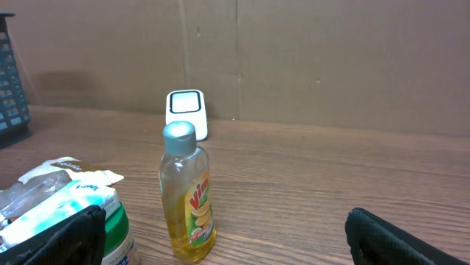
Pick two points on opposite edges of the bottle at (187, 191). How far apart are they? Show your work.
Physical span: about 5.0 cm
Endpoints: (161, 194), (210, 189)
Apparent span = sqrt((210 - 161)^2 + (194 - 189)^2) = 49 px
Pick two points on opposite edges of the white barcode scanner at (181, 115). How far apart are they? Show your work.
Physical span: about 8.9 cm
Endpoints: (166, 115), (205, 115)
Apparent span = 205 - 166 = 39 px
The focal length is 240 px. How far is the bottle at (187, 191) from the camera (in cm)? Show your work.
Depth = focal length * physical span / apparent span = 240 * 5.0 / 49 = 24.5 cm
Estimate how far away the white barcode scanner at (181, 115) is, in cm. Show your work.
Depth = focal length * physical span / apparent span = 240 * 8.9 / 39 = 54.8 cm
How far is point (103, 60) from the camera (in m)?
0.696
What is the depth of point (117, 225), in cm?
22.9
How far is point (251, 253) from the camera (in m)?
0.286
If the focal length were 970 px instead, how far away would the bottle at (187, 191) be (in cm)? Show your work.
Depth = focal length * physical span / apparent span = 970 * 5.0 / 49 = 99.0 cm
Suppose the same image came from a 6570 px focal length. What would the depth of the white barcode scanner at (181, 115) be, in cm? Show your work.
Depth = focal length * physical span / apparent span = 6570 * 8.9 / 39 = 1499.3 cm
